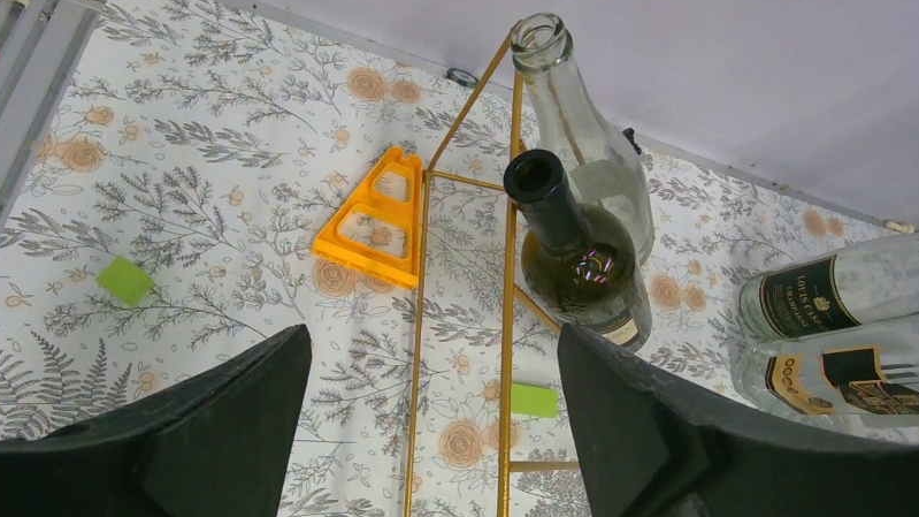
### If a divider is placed between the dark green wine bottle at (580, 266) and the green cube at (125, 281), on which side of it in the image does the dark green wine bottle at (580, 266) end up, left or right? Return JSON.
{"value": "right"}

### Assuming the lens faces north, is the green cube at (125, 281) west or east of the dark green wine bottle at (580, 266)? Return JSON.
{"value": "west"}

